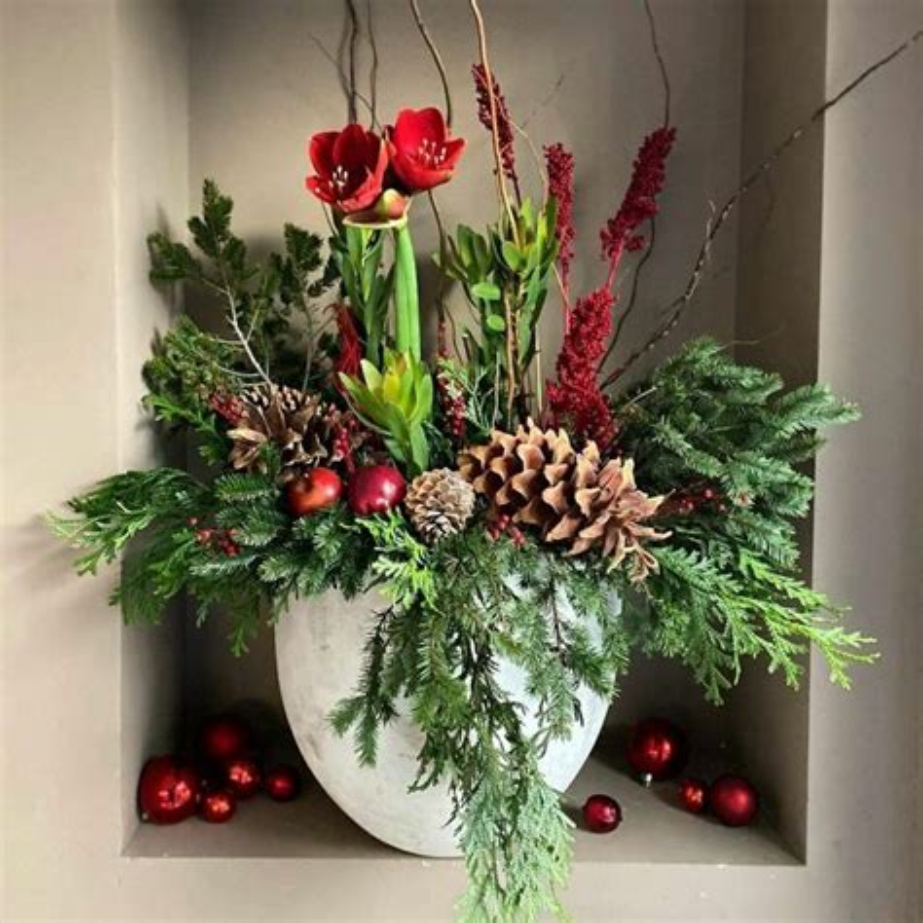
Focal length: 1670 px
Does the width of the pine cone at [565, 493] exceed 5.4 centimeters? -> Yes.
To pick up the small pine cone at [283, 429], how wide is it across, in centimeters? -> Maybe 12.5 centimeters.
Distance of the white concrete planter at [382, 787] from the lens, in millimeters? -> The white concrete planter at [382, 787] sits about 1948 millimeters away.
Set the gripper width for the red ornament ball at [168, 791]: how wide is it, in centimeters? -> About 8.4 centimeters, judging by the image.
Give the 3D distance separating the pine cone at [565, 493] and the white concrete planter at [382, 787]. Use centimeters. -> They're about 40.9 centimeters apart.
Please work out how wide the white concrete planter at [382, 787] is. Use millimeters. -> roughly 371 millimeters
